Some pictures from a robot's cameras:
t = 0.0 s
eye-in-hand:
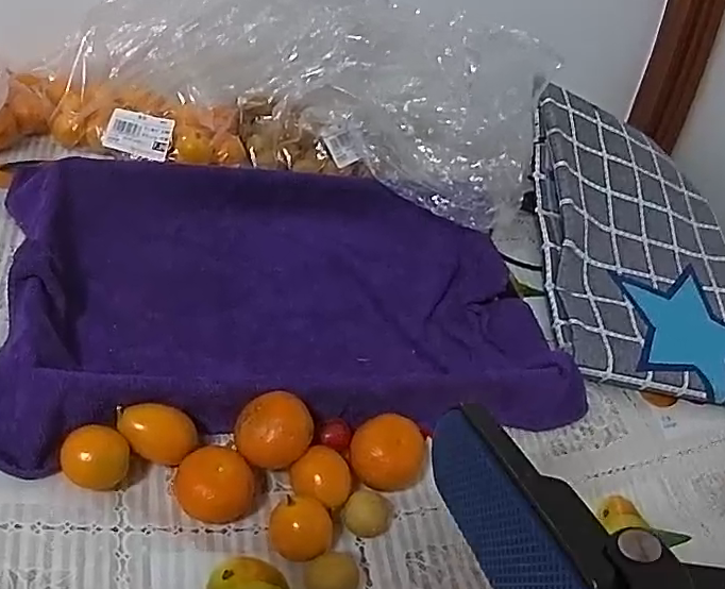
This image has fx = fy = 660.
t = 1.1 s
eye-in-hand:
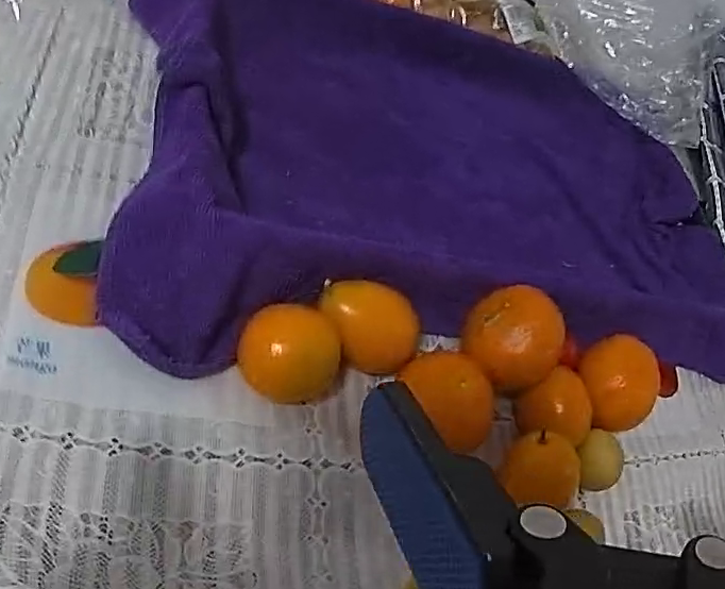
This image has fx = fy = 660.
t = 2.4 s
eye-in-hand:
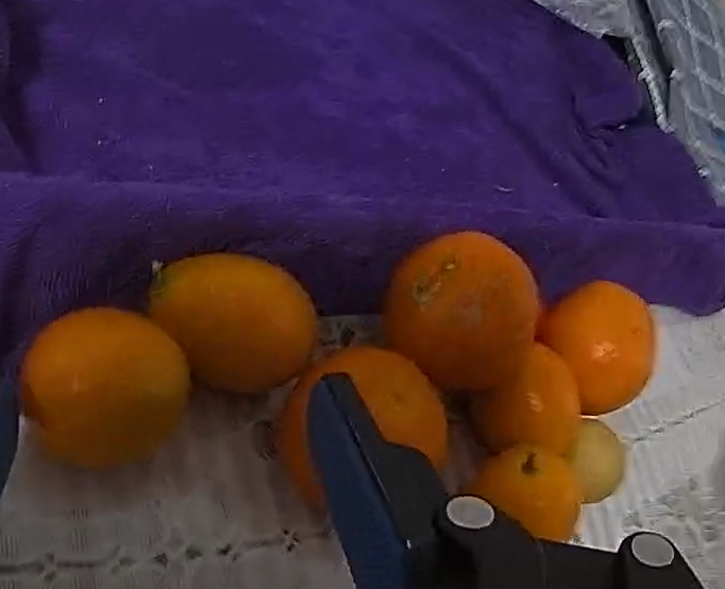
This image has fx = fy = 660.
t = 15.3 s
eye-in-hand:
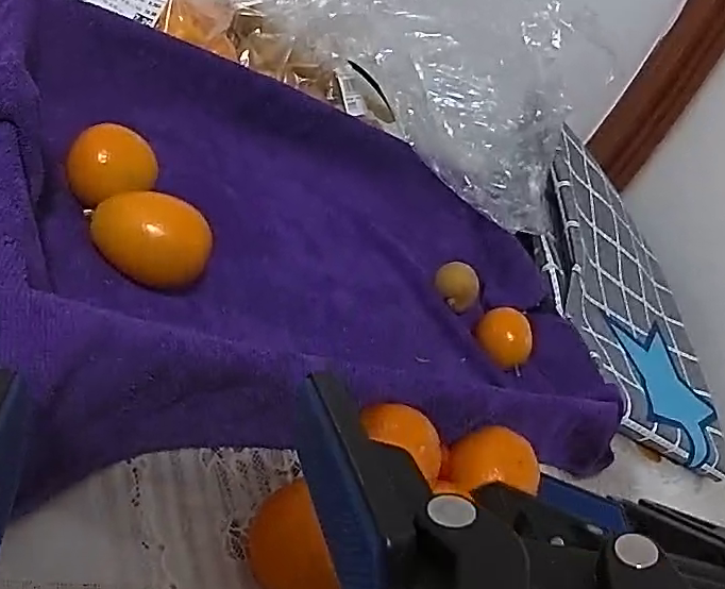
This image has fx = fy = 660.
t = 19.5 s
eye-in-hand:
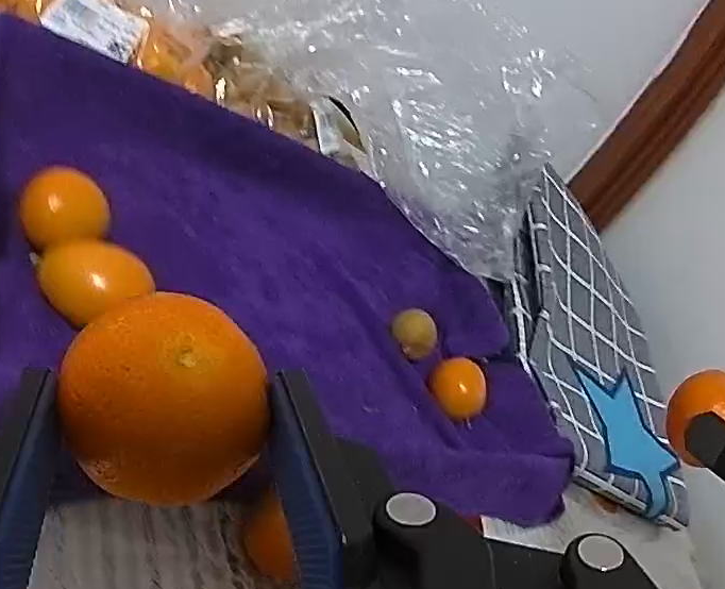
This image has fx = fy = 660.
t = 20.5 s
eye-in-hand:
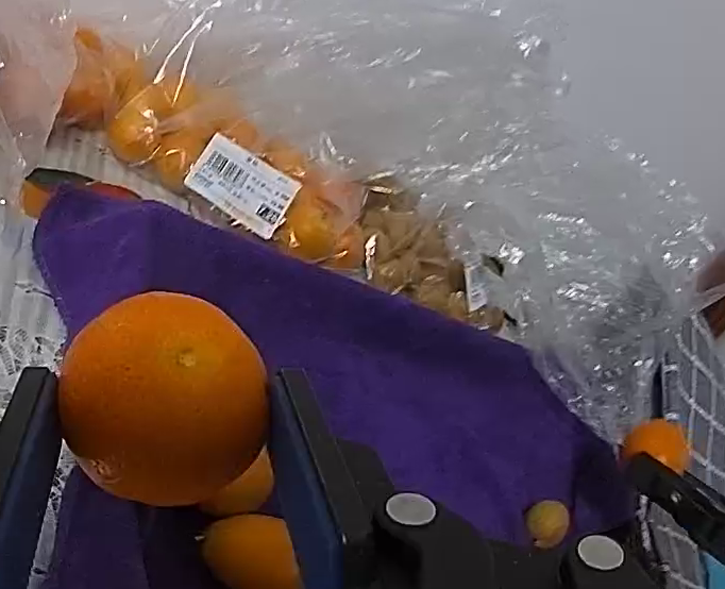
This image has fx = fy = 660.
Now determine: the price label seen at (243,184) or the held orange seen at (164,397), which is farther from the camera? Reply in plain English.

The price label is farther.

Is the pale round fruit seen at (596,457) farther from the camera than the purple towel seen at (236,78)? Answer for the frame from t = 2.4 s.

no

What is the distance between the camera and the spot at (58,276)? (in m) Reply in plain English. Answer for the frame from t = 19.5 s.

Roughly 0.204 m from the viewpoint.

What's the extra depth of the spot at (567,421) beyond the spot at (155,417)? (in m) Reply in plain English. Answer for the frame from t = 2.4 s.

Roughly 0.053 m.

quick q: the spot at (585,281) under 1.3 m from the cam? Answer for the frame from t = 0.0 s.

yes

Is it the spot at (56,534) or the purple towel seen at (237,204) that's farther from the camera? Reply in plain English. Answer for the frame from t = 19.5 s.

Looks like the purple towel seen at (237,204).

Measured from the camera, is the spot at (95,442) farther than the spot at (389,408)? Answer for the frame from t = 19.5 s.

no

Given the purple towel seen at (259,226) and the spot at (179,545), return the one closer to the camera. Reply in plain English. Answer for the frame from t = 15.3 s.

I'd say the spot at (179,545).

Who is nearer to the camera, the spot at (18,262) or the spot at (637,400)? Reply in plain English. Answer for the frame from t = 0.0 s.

It looks like the spot at (18,262) is nearer.

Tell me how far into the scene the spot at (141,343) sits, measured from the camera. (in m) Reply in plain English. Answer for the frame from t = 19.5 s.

Approximately 0.106 m.

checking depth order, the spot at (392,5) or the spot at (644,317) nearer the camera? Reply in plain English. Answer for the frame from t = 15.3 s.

The spot at (392,5) sits closer.

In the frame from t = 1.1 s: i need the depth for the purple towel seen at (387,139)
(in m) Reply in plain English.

Estimated at 0.344 m.

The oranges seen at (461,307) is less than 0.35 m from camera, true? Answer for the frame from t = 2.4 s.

yes

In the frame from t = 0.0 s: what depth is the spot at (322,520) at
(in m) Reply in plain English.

The spot at (322,520) sits about 0.311 m away.

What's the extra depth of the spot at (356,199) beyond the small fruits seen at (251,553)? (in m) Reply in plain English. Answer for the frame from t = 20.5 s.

Depth difference is 0.199 m.

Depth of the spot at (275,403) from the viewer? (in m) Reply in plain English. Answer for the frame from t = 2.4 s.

Roughly 0.164 m.

